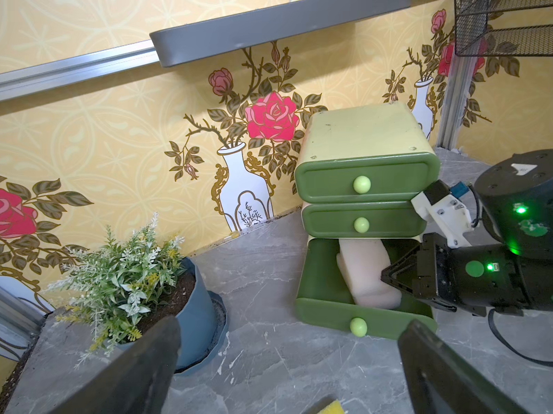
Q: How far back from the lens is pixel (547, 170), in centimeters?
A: 14.4 centimetres
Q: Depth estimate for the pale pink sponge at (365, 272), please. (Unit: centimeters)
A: 35.4 centimetres
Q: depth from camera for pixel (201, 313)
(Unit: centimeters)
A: 35.6 centimetres
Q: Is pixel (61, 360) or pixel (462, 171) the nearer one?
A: pixel (61, 360)
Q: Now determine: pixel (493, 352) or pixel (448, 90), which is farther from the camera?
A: pixel (448, 90)
